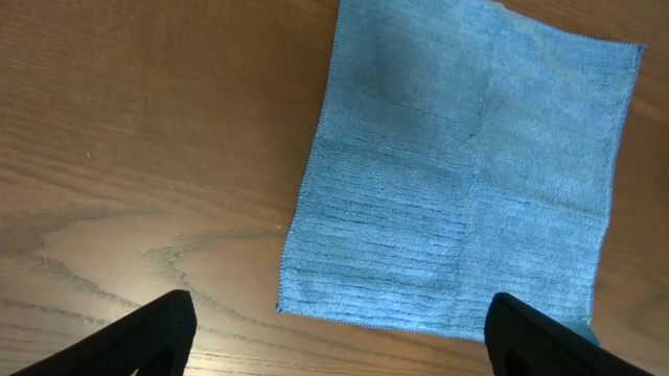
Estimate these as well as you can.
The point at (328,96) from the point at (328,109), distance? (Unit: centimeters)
1.0 centimeters

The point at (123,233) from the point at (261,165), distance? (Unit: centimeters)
10.7 centimeters

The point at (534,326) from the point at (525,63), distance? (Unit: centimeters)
31.7 centimeters

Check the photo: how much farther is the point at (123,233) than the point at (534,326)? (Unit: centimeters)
16.5 centimeters

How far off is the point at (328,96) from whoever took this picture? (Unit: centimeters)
27.3 centimeters

